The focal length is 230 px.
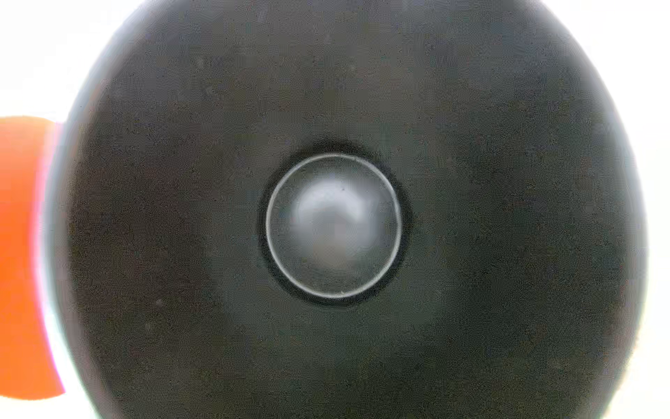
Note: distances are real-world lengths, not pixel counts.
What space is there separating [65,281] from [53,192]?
1.5cm

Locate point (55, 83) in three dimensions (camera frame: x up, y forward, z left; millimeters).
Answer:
(86, 155, 179)

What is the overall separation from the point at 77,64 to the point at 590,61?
9.75 inches

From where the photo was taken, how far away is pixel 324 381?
7.2cm

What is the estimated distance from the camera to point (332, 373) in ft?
0.25

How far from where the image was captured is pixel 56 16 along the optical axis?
152mm

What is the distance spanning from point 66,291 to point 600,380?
9.7cm

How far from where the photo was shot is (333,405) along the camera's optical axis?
0.07 m

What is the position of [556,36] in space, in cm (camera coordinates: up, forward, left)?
(3.3, 4.4, -4.3)

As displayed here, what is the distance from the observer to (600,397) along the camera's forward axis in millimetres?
42

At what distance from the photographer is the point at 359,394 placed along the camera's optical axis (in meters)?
0.08

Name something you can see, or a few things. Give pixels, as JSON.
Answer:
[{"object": "black cup", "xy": [333, 225]}]

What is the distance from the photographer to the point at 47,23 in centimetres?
15.3

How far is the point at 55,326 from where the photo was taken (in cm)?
4.1

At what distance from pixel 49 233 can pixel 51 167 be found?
1.1cm
